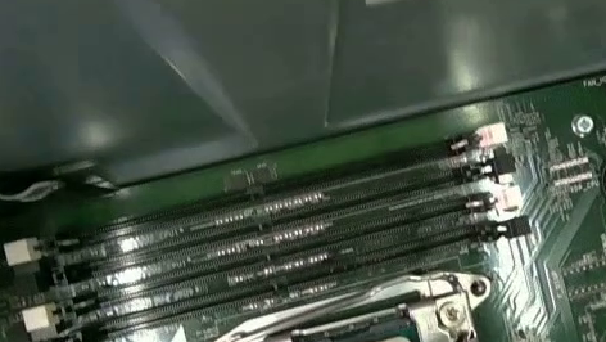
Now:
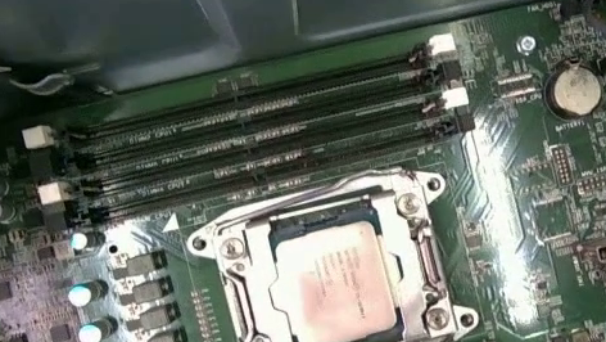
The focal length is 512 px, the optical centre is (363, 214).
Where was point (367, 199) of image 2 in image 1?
[404, 309]
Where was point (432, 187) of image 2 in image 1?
[476, 291]
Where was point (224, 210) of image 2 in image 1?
[238, 321]
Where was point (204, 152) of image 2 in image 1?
[216, 255]
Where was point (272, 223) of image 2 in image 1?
[295, 338]
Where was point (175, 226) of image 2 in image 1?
[182, 341]
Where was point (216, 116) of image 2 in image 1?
[229, 214]
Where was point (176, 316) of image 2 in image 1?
out of view
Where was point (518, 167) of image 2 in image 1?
[572, 265]
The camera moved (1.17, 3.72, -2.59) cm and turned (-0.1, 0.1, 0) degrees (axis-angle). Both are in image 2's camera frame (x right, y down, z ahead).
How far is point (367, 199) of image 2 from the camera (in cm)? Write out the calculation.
In image 1: (404, 309)
Lens distortion: small
Without the rotation = (404, 309) rotated by (0.1, -0.1, 0) degrees = (403, 308)
Shift in y = 308 - 199 = 109 px
Pixels from centre = 308 - 214 = 94 px
Depth = (focal length * move down - pixels from centre * move ahead) / shift = (512 * 3.72 - 94 * (-2.59)) / 109 = (1904.64 - (-243.46)) / 109 = 2148.1 / 109 = 19.7 cm
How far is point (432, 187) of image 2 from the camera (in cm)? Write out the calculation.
In image 1: (476, 291)
Lens distortion: small
Without the rotation = (476, 291) rotated by (0.1, -0.1, 0) degrees = (475, 290)
Shift in y = 290 - 187 = 103 px
Pixels from centre = 290 - 214 = 76 px
Depth = (focal length * move down - pixels from centre * move ahead) / shift = (512 * 3.72 - 76 * (-2.59)) / 103 = (1904.64 - (-196.84)) / 103 = 2101.48 / 103 = 20.4 cm
